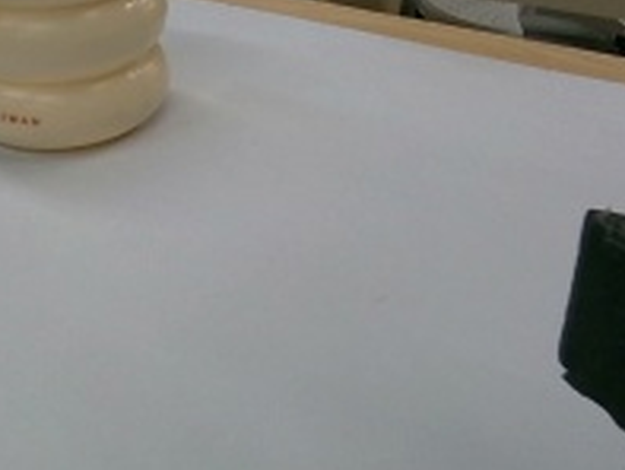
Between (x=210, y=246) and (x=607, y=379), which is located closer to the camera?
(x=607, y=379)

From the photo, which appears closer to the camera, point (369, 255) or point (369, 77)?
point (369, 255)

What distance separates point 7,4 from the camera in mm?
247

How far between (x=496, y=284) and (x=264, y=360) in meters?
0.088

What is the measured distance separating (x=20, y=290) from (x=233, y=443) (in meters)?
0.093

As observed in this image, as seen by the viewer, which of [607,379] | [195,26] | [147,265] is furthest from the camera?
[195,26]

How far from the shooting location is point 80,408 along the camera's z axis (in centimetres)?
18.8

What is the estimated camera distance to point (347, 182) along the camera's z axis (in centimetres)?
29.2

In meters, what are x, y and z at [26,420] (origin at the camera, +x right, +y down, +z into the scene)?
(-0.079, 0.052, 0.182)

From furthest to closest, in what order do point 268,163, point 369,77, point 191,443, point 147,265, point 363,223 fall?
point 369,77
point 268,163
point 363,223
point 147,265
point 191,443

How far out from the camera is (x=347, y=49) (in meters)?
0.408

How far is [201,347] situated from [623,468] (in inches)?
4.58

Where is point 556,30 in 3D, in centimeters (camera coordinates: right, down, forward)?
(64.0, -54.9, 193.6)

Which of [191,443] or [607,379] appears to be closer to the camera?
[607,379]

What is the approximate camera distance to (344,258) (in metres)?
0.253

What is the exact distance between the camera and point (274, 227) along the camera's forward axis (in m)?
0.264

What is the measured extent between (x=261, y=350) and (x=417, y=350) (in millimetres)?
47

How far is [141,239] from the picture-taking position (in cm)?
25.0

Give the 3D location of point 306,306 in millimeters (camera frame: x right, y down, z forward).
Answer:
(-3, 23, 231)

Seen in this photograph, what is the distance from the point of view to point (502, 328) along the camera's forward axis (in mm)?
231

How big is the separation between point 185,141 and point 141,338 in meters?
0.124

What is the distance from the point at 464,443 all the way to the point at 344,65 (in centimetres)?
24.8

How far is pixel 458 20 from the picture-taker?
1.877 meters
